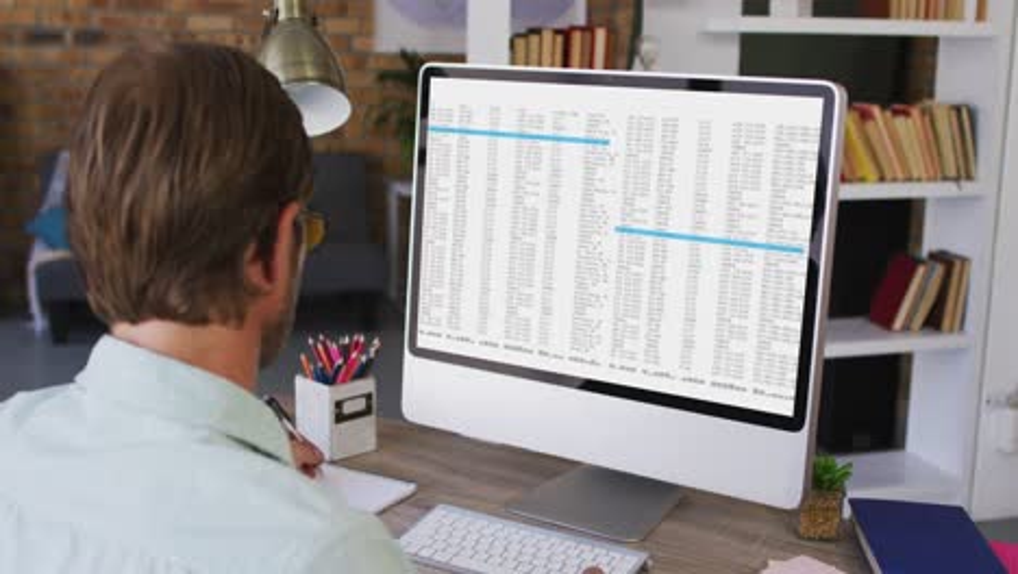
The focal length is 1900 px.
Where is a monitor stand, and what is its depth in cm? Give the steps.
Position in the image: (601, 503)
Edge pixels: (510, 503), (675, 503)
Apparent span = 675 - 510 = 165 px
Actual span ≈ 18.7 cm
Distance from the camera = focal length × actual span / apparent span = 1900 × 18.7 / 165 = 215.3 cm
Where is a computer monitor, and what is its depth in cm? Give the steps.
Position in the image: (625, 279)
Edge pixels: (494, 70), (773, 505)
Apparent span = √((773 - 494)² + (505 - 70)²) = 517 px
Actual span ≈ 57.0 cm
Distance from the camera = focal length × actual span / apparent span = 1900 × 57.0 / 517 = 209.5 cm
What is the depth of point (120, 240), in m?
1.548
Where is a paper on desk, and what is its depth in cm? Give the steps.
Position in the image: (364, 488)
Edge pixels: (316, 479), (407, 496)
Apparent span = √((407 - 316)² + (496 - 479)²) = 93 px
Actual span ≈ 10.7 cm
Distance from the camera = focal length × actual span / apparent span = 1900 × 10.7 / 93 = 218.6 cm
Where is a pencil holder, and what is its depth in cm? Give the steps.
Position in the image: (338, 416)
Edge pixels: (294, 385), (377, 444)
Apparent span = √((377 - 294)² + (444 - 385)²) = 102 px
Actual span ≈ 12.3 cm
Distance from the camera = focal length × actual span / apparent span = 1900 × 12.3 / 102 = 229.1 cm
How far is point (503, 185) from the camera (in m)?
2.170
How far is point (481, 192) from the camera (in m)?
2.188
